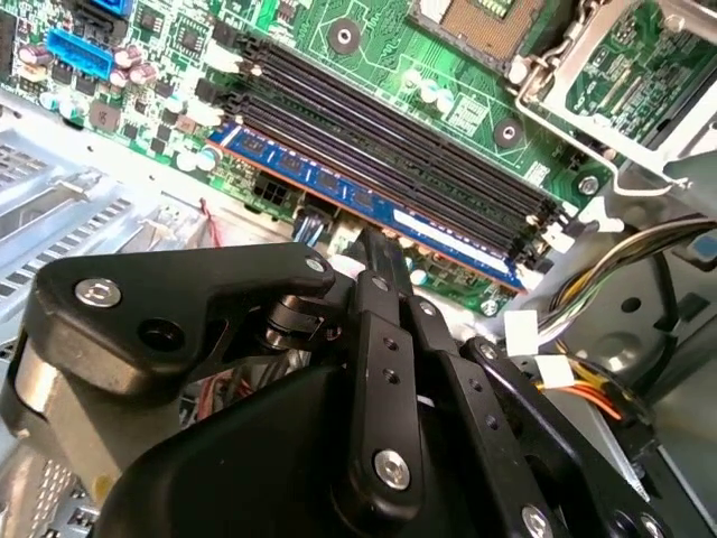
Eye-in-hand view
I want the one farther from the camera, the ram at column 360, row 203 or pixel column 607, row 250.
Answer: Pixel column 607, row 250
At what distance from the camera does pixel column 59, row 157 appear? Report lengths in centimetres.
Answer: 19.6 cm
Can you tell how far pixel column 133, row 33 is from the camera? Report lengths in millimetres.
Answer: 166 mm
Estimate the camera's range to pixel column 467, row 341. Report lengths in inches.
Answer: 4.8 in
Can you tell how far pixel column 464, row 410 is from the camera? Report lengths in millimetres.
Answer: 84 mm
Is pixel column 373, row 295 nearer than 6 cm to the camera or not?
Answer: No
